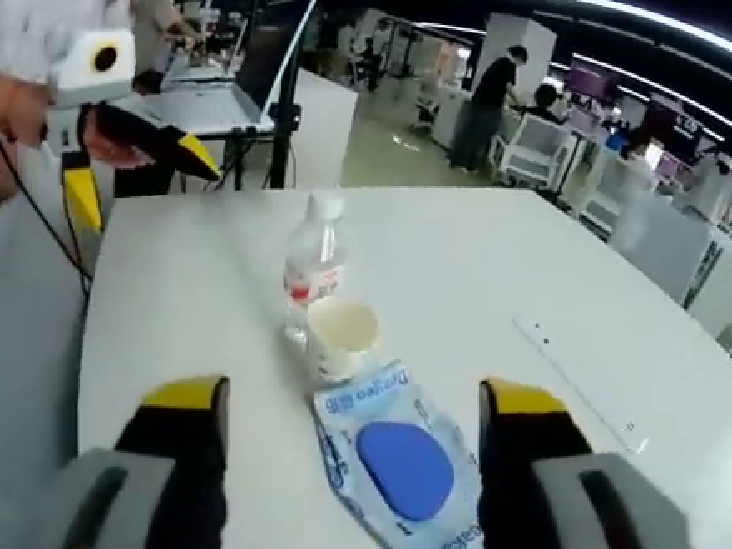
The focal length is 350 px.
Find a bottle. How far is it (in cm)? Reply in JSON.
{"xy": [313, 273], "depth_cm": 32.8}
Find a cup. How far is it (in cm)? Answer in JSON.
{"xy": [343, 325], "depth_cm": 31.1}
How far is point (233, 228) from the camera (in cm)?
55.4
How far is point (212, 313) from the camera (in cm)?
39.1
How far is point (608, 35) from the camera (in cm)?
377.1
